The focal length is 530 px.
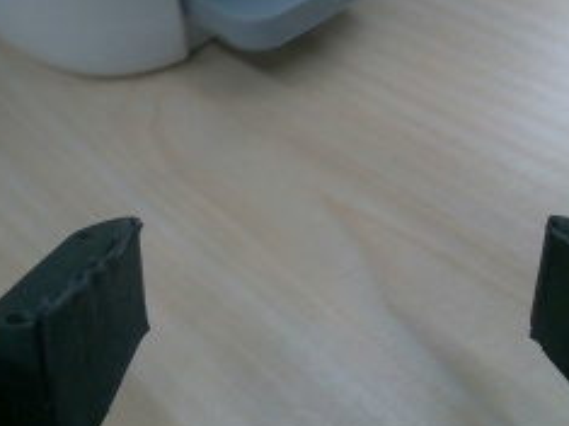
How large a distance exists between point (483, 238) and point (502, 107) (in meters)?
0.053

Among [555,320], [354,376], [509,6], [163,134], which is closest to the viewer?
[555,320]

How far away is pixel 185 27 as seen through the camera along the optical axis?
0.182 meters

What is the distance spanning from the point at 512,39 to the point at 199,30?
11.5 cm

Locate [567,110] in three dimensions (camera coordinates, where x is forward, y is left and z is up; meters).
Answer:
(0.172, -0.094, 0.034)

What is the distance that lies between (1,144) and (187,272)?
82mm

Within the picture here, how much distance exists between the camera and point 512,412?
0.120 metres

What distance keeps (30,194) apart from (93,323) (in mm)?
100

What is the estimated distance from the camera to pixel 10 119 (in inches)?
7.01

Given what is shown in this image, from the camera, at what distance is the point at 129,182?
161mm

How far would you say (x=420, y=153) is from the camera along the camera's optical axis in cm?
16.3

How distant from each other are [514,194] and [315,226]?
0.060m

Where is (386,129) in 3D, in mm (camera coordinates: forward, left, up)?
(169, -33, 27)

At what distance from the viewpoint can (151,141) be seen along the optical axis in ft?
0.557

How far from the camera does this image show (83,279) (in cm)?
7.3

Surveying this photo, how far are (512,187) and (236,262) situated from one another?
8.4 cm

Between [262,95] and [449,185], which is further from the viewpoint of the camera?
[262,95]

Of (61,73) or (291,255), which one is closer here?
(291,255)

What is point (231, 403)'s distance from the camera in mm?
123

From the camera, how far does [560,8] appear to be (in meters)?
0.202

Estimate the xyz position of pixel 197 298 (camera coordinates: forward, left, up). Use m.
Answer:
(0.138, 0.023, -0.022)

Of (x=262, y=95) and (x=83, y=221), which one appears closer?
(x=83, y=221)

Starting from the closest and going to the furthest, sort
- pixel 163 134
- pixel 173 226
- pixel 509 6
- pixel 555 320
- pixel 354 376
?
pixel 555 320
pixel 354 376
pixel 173 226
pixel 163 134
pixel 509 6
